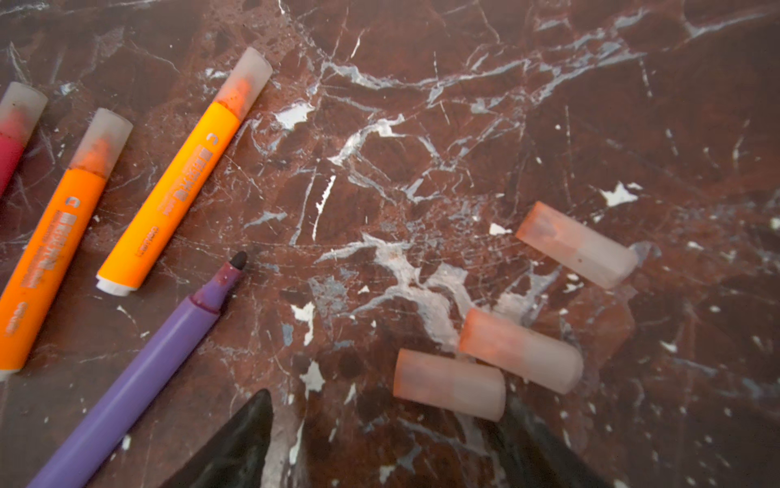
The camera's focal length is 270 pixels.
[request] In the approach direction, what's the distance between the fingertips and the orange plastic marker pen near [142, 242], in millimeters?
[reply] 53 mm.
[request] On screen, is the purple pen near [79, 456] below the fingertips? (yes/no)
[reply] Yes.
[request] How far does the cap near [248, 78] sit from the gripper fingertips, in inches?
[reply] 6.4 in.
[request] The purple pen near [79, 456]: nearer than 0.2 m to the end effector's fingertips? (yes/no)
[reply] Yes.
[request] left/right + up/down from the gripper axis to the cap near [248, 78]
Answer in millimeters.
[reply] Left by 69 mm, up by 97 mm.
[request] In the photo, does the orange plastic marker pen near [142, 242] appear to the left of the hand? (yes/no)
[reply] Yes.
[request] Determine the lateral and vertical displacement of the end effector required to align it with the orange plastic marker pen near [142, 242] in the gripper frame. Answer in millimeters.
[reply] Left by 108 mm, up by 32 mm.
